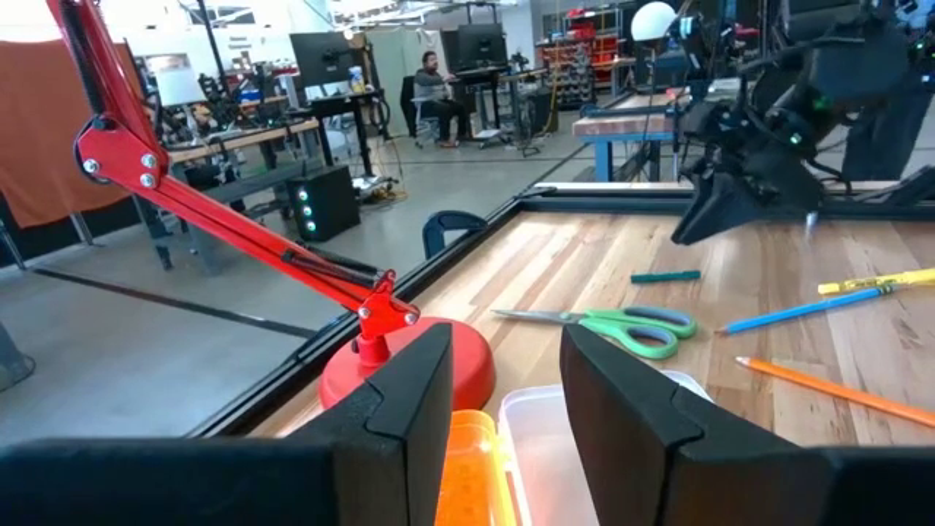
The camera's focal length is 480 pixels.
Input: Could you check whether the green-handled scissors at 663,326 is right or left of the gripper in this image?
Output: right
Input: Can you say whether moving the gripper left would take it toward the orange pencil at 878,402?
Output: no
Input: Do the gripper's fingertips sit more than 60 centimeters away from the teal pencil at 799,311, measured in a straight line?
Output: no
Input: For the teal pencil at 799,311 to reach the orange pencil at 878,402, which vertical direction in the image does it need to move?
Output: down
